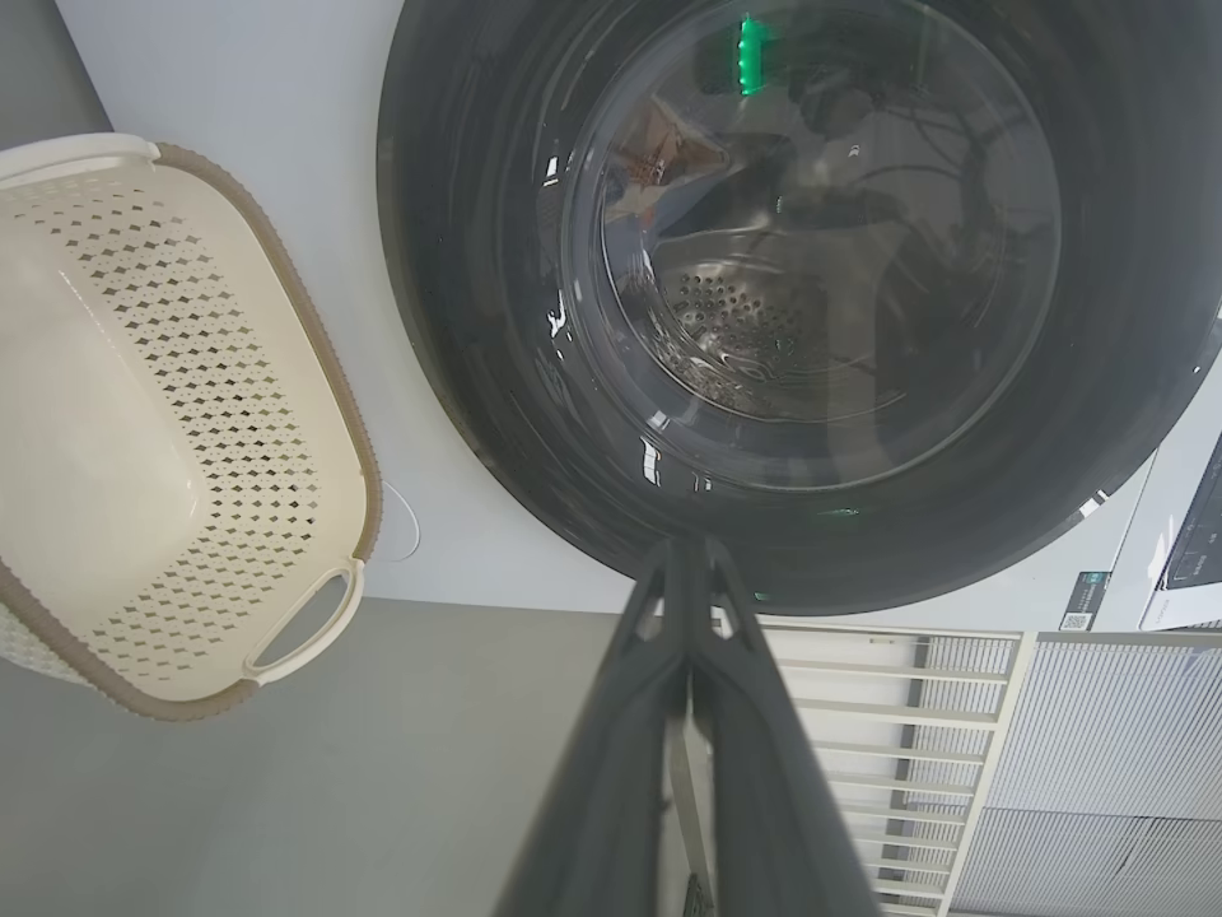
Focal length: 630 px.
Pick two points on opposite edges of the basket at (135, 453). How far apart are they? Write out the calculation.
Real size ≈ 27.2 cm
Endpoints: (135, 138), (135, 711)
Apparent size = 711 - 138 = 573 px
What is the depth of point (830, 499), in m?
0.42
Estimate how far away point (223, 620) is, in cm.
38.5
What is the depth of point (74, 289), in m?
0.35
